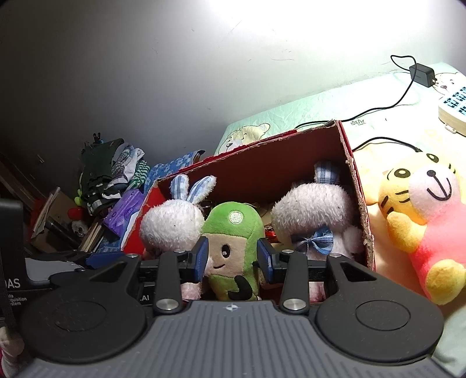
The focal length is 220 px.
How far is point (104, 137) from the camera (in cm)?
86.6
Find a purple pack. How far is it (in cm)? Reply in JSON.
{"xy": [130, 203], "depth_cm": 60.8}
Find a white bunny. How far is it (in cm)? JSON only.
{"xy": [172, 226], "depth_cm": 21.4}
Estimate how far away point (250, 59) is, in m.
0.52
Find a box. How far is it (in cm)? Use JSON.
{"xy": [259, 171], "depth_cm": 28.6}
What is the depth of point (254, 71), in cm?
54.5
